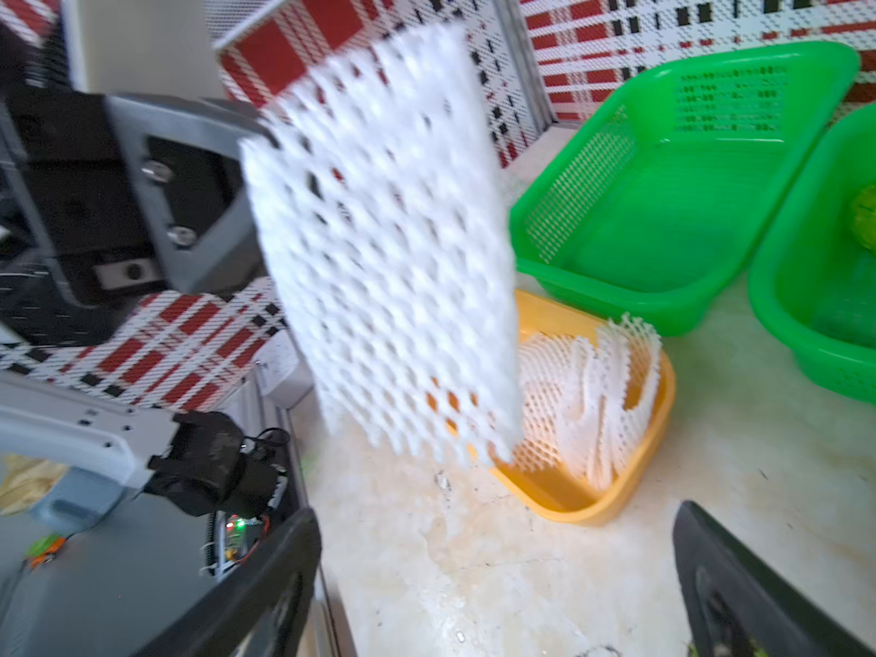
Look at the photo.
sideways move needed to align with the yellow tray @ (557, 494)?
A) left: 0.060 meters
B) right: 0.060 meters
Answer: B) right: 0.060 meters
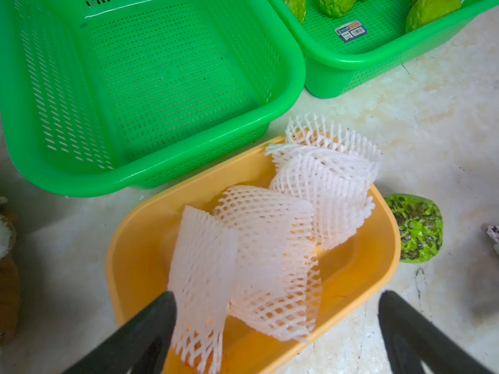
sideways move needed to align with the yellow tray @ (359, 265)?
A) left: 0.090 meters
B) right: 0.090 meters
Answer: B) right: 0.090 meters
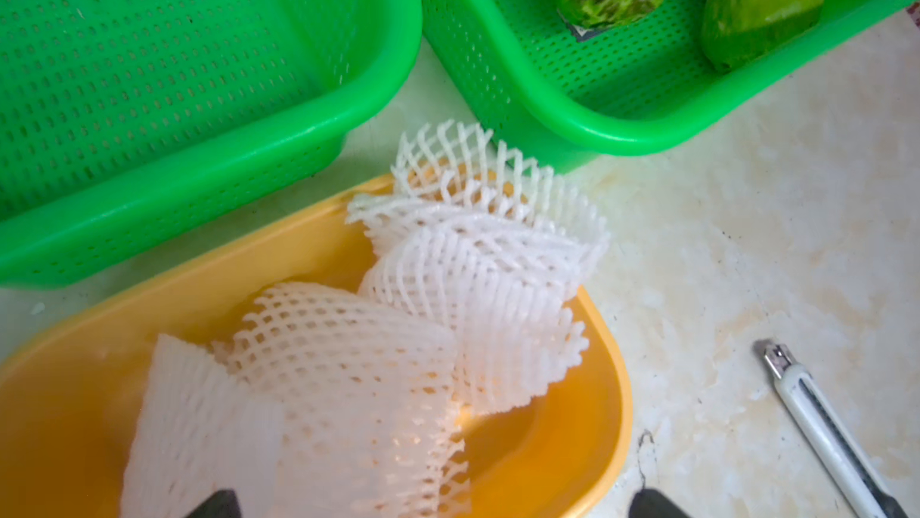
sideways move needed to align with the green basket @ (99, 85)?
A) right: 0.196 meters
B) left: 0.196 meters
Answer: B) left: 0.196 meters
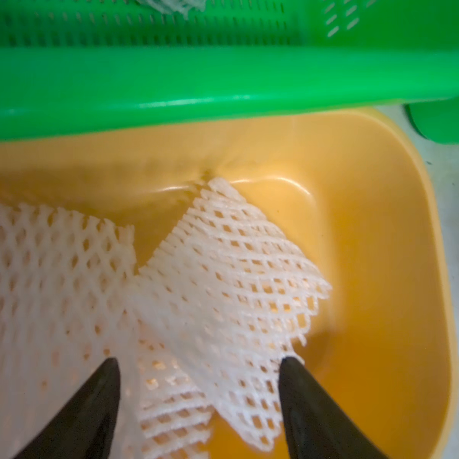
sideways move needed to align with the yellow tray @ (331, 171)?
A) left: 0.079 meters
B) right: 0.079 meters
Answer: B) right: 0.079 meters
